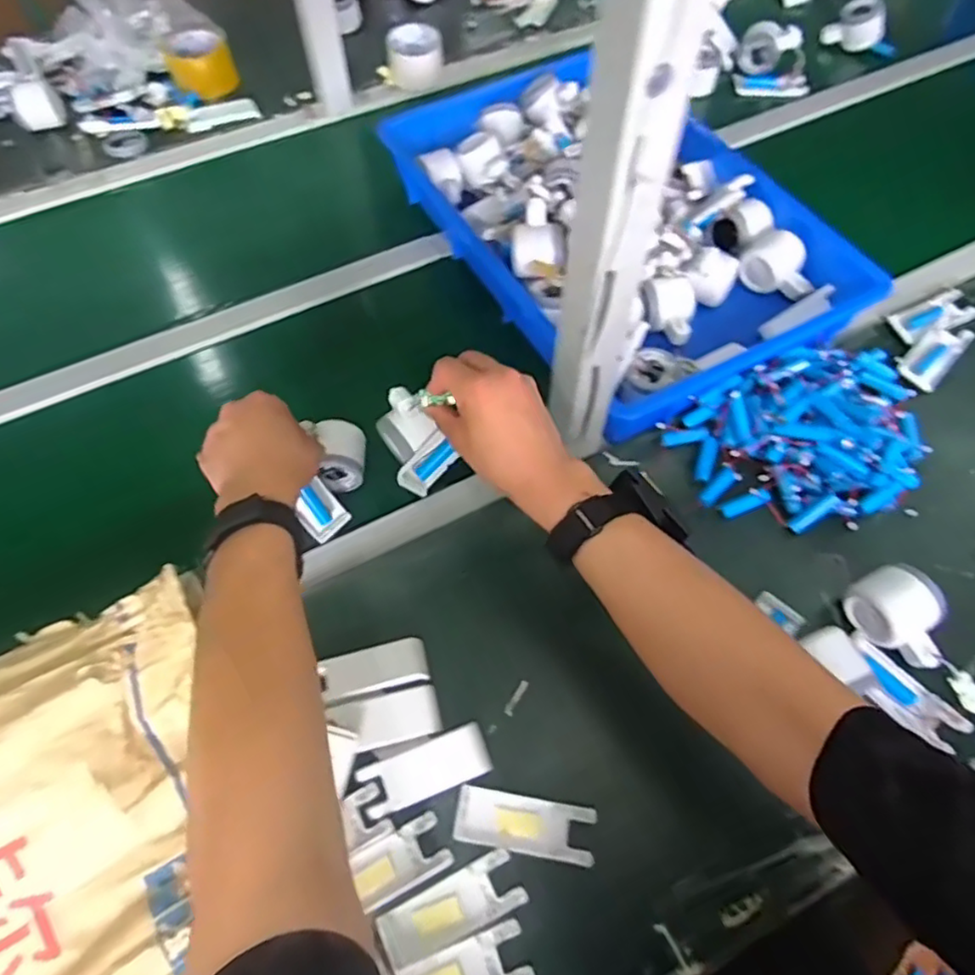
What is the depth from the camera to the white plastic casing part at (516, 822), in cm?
48.9
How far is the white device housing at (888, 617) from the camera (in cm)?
53.8
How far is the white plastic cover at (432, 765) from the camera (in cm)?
50.6
